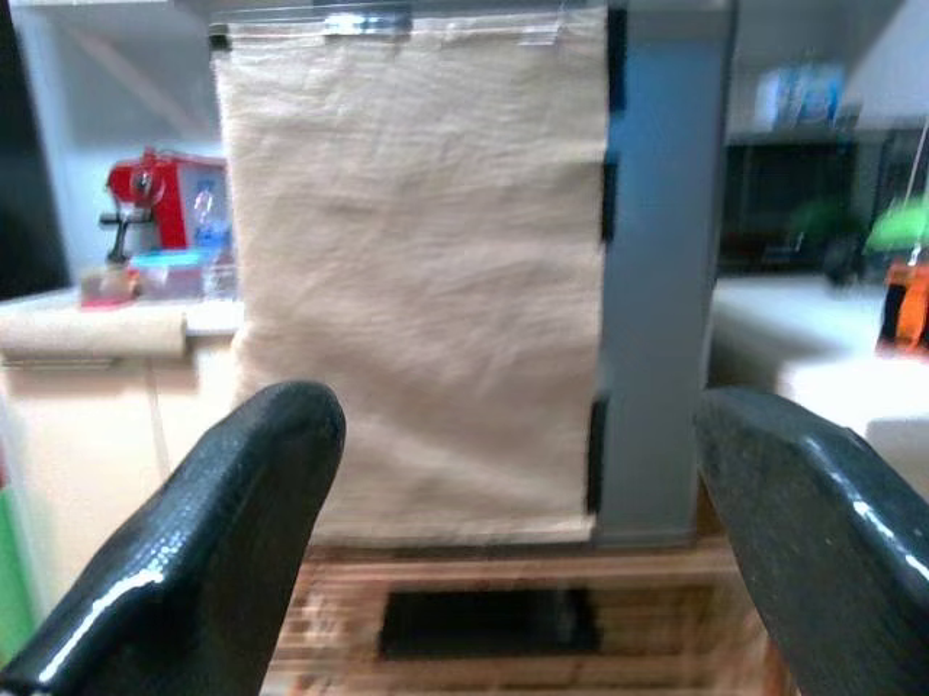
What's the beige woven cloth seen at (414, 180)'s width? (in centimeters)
31.3

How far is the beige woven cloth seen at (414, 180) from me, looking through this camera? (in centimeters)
49.7

